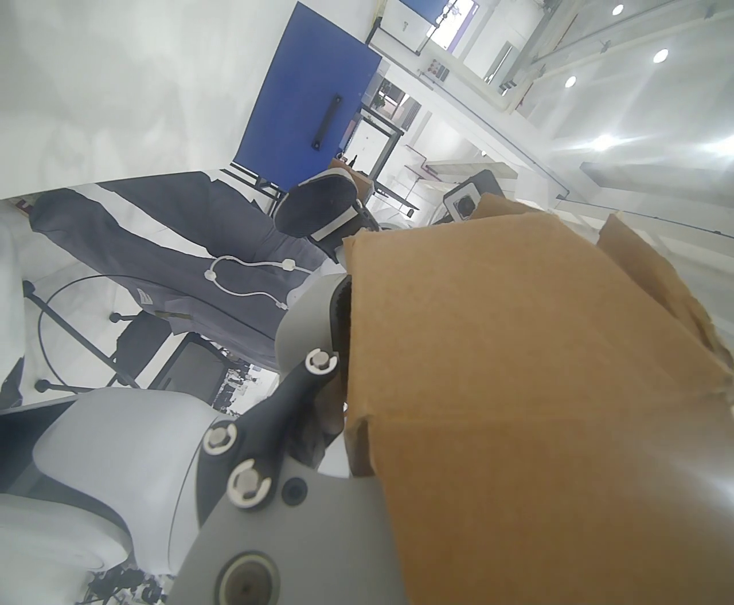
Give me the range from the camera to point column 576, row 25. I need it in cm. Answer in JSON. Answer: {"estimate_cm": 427}
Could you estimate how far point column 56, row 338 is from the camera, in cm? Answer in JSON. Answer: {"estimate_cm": 119}
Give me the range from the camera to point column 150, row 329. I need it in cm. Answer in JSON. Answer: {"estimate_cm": 122}
